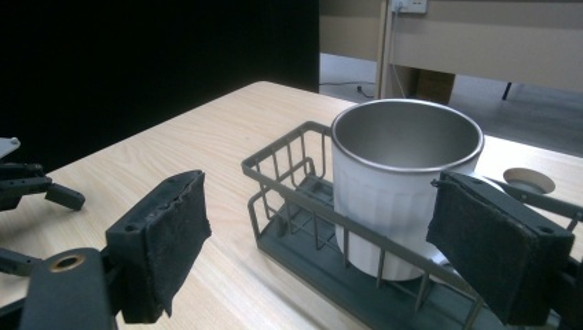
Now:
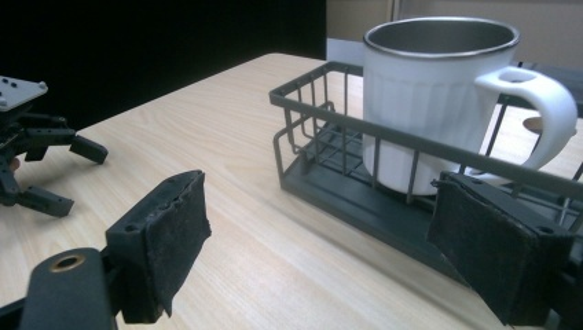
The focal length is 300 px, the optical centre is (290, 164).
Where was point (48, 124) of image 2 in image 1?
[22, 173]
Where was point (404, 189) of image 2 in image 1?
[374, 273]
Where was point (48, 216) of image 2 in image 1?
[17, 276]
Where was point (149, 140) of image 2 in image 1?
[129, 183]
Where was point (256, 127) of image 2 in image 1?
[238, 171]
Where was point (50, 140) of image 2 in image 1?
[24, 191]
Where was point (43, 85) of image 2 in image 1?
[15, 141]
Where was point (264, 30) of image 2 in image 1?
[257, 49]
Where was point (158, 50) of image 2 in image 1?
[149, 71]
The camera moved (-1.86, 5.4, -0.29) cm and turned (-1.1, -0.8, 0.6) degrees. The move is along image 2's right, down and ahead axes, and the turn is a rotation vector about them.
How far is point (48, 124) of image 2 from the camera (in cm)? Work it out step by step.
Same point in image 1: (22, 173)
Lens distortion: small
Corrected for the turn = (22, 173) rotated by (1.1, 0.8, -0.6) degrees = (30, 170)
Parallax in y = 170 - 124 = 46 px
Pixels from centre = 170 - 164 = 6 px
Depth = (focal length · move down - pixels from centre · move ahead) / parallax = (300 · 5.4 - 6 · (-0.29)) / 46 = (1620 - (-1.74)) / 46 = 1621.74 / 46 = 35.3 cm
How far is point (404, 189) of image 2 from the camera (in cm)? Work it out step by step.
Same point in image 1: (374, 273)
Lens distortion: small
Corrected for the turn = (374, 273) rotated by (1.1, 0.8, -0.6) degrees = (379, 266)
Parallax in y = 266 - 189 = 77 px
Pixels from centre = 266 - 164 = 102 px
Depth = (focal length · move down - pixels from centre · move ahead) / parallax = (300 · 5.4 - 102 · (-0.29)) / 77 = (1620 - (-29.58)) / 77 = 1649.58 / 77 = 21.4 cm
